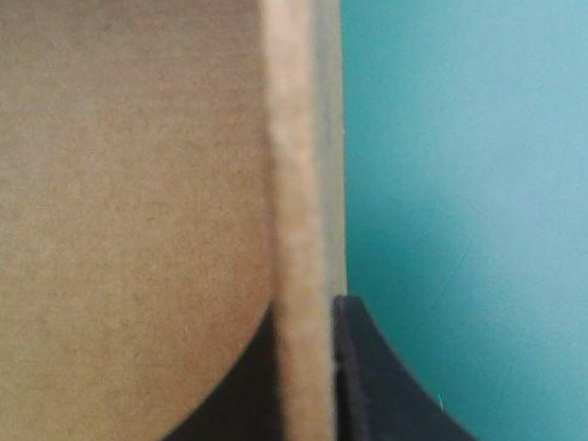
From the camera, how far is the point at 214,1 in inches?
5.93

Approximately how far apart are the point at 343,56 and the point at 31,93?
0.693ft

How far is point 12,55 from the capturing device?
0.510 ft

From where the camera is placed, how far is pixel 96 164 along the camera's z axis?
15.8 cm

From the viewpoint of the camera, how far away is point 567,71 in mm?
293

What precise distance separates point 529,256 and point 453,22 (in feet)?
0.43

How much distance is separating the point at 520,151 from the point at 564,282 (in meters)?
0.07

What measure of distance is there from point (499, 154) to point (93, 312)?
0.688ft

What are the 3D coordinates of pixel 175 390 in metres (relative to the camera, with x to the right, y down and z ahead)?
(-0.032, 0.045, 0.167)

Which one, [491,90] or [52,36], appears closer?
[52,36]

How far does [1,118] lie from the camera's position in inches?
6.22

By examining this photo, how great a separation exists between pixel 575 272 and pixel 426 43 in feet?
0.46

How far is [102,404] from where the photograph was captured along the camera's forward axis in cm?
16.8

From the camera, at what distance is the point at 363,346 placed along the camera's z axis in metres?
0.10

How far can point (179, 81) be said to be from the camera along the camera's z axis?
6.06 inches

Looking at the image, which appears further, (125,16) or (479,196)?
(479,196)

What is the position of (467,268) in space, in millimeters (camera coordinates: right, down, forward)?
(82, 23, 288)

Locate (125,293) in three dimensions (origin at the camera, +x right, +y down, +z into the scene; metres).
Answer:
(-0.044, 0.019, 0.163)

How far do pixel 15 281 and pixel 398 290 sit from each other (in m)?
0.18

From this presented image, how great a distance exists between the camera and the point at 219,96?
6.04 inches
